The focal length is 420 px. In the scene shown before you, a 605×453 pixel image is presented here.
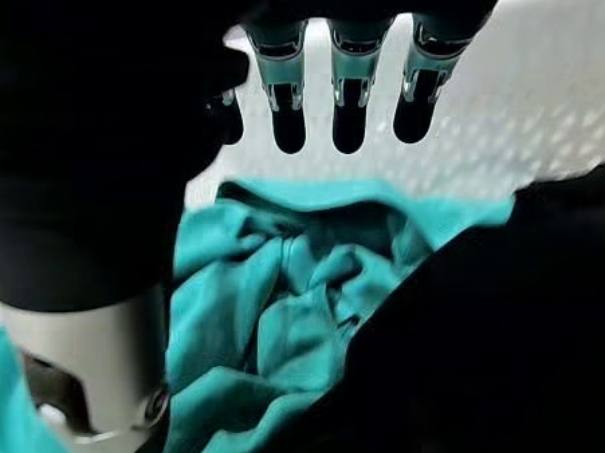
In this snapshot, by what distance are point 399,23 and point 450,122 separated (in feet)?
0.212

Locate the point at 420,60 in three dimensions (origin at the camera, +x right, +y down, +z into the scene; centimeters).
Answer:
(3.7, -5.1, 13.3)

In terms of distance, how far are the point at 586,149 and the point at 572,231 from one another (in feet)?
0.354

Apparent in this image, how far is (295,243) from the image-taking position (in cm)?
23.8

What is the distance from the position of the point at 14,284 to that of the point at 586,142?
0.889 feet

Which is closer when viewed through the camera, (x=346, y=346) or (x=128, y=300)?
(x=128, y=300)

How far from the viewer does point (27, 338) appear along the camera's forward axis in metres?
0.065

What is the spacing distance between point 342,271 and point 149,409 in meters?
0.158

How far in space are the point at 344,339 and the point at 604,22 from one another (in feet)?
0.639

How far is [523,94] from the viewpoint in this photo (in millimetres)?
236

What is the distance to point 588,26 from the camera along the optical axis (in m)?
0.206

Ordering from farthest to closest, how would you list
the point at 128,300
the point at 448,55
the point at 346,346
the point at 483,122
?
the point at 483,122 > the point at 346,346 > the point at 448,55 > the point at 128,300

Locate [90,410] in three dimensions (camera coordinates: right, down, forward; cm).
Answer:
(-3.7, 3.2, 7.3)

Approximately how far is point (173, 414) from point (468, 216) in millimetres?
169

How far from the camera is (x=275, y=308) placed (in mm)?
215

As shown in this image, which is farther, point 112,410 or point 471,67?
point 471,67

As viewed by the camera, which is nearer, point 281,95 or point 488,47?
point 281,95

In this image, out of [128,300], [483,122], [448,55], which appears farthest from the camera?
[483,122]

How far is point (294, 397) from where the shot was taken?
6.08 inches

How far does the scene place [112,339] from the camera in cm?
6.8

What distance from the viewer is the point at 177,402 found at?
0.164 metres

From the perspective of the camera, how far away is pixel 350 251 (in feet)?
0.771

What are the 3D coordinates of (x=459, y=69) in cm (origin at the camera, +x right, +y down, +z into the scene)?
(8.7, -8.7, 23.9)
